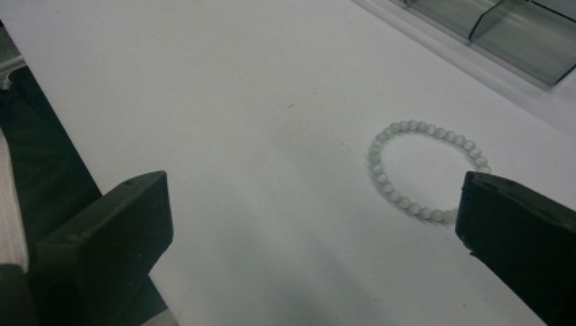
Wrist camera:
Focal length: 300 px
Question: Which is the more distant of point (413, 212) and point (14, 198)?
Answer: Point (14, 198).

Question: What's the z-distance of point (261, 60) from the camera (meters)?
Answer: Approx. 0.215 m.

Question: Could you estimate how far point (424, 170) is from the camera (meters)?
Answer: Approx. 0.168 m.

Question: Depth to point (260, 55), please. Use meters.
Answer: Approx. 0.218 m.

Question: Can you tell me which is farther away, point (344, 226) or point (544, 116)?
Answer: Point (544, 116).

Question: Straight-line distance, point (424, 170) to point (413, 212) (meters)?
Answer: Approx. 0.028 m.

Question: How far is it from point (544, 116) over to point (261, 60) (meters)?
Answer: Approx. 0.189 m.

